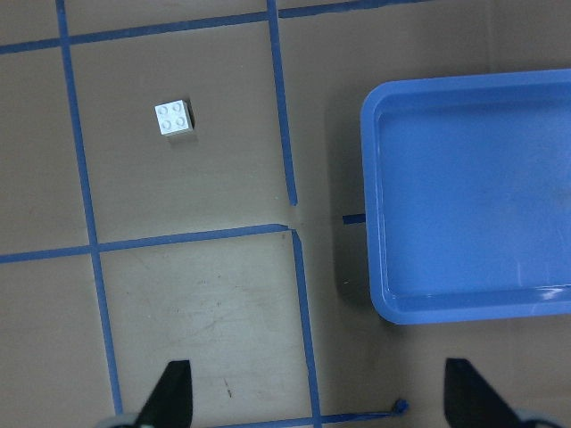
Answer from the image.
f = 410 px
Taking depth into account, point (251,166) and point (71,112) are 8.4 in apart.
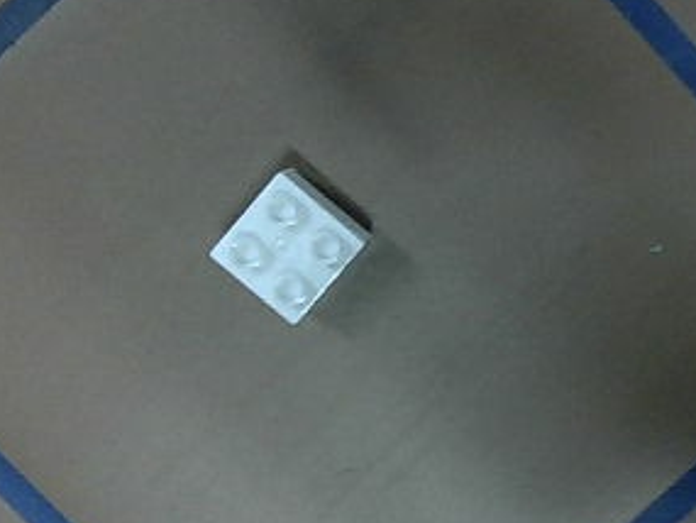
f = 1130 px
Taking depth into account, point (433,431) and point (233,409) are 2.3 in apart.
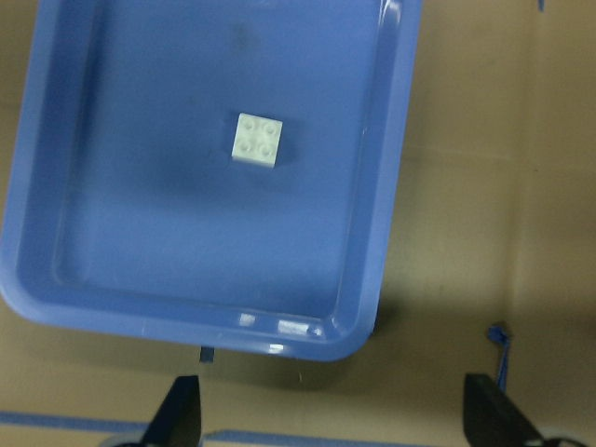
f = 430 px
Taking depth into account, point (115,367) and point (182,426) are 10.3 in apart.
